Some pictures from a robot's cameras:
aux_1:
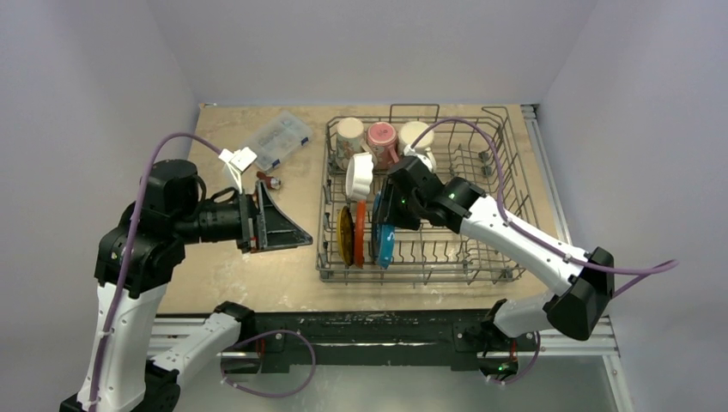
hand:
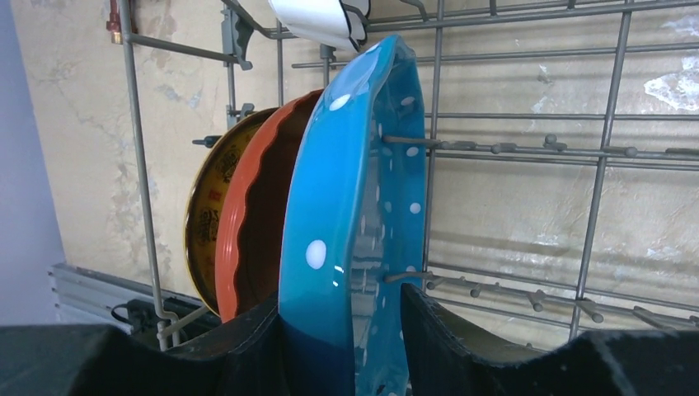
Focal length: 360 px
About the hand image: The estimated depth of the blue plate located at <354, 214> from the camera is four inches.
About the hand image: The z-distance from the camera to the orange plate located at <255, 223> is six inches.
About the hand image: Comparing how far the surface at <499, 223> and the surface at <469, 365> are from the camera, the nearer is the surface at <469, 365>.
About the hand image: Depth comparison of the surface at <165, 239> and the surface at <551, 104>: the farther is the surface at <165, 239>.
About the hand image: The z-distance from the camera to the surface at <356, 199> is four inches.
